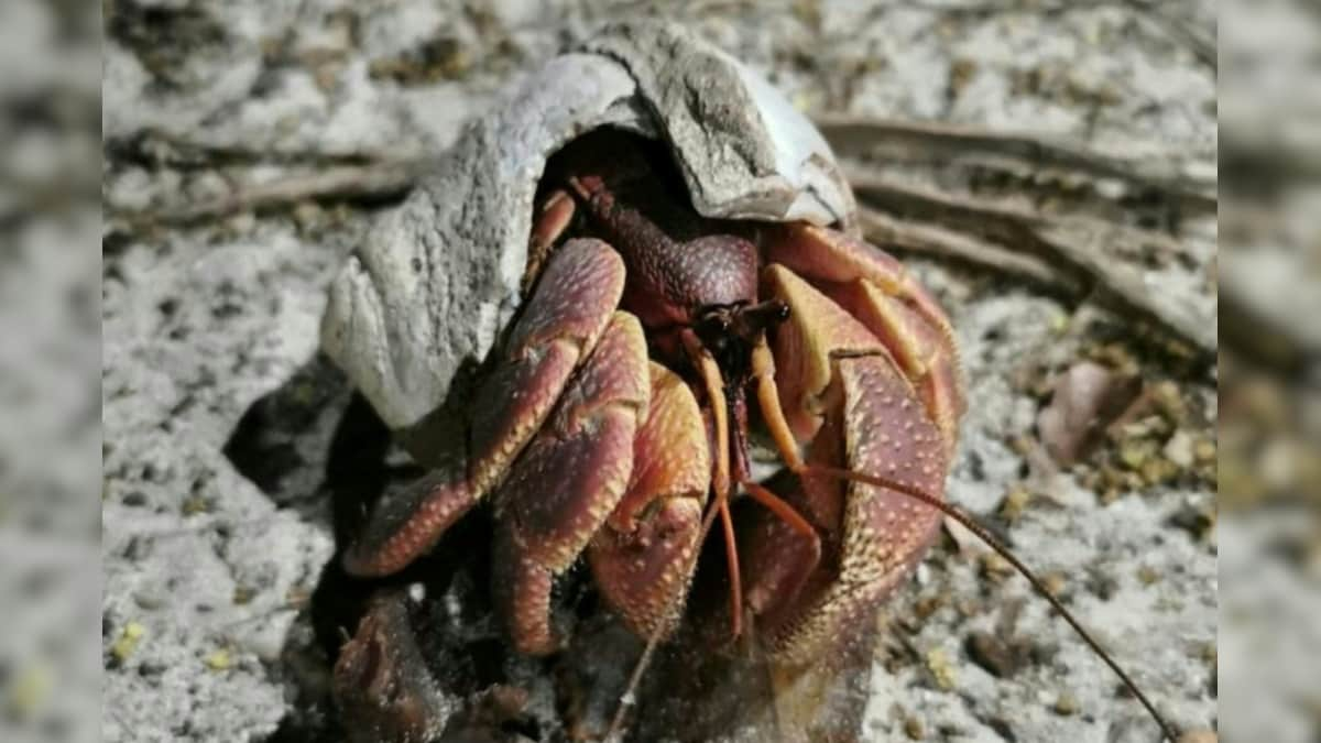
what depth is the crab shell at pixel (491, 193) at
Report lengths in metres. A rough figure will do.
0.22 meters

